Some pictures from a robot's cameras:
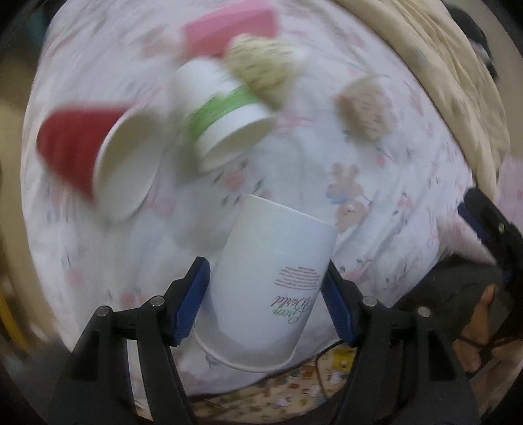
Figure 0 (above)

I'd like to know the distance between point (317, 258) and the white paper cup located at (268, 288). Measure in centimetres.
2.7 cm
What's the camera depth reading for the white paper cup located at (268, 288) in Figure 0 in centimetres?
8.4 cm
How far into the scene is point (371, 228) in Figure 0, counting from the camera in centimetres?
21.5 cm
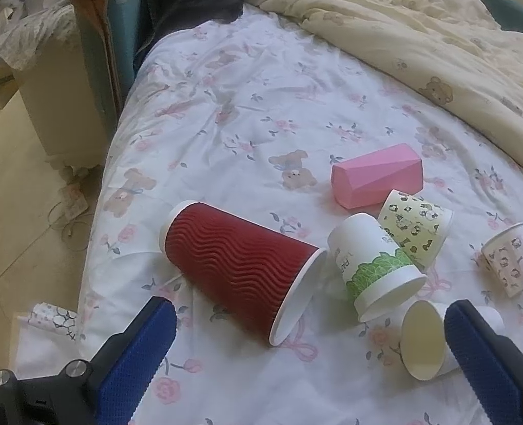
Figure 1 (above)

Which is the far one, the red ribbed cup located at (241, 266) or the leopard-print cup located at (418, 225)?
The leopard-print cup
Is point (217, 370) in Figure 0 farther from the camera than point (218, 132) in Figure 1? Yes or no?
No
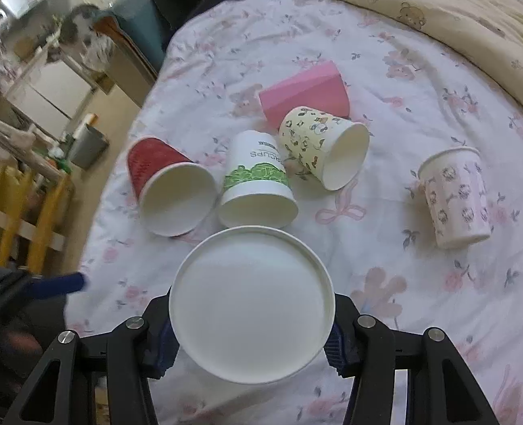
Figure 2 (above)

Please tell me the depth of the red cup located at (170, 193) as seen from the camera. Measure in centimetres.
25.6 cm
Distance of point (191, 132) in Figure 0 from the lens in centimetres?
14.0 cm
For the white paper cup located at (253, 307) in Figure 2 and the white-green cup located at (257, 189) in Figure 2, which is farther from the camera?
The white-green cup
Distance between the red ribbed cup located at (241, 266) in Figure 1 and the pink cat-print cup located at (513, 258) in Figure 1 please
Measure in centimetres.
29.0 cm
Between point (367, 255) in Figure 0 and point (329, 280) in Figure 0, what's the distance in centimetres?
13.8 cm
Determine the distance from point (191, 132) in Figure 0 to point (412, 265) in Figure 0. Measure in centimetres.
30.9 cm
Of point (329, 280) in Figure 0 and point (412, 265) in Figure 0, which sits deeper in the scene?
Point (412, 265) in Figure 0
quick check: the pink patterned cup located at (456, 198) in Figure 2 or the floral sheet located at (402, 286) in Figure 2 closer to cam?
The pink patterned cup
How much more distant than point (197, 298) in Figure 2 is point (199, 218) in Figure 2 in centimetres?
20.4 cm
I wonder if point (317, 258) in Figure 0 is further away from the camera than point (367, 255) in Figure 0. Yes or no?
No
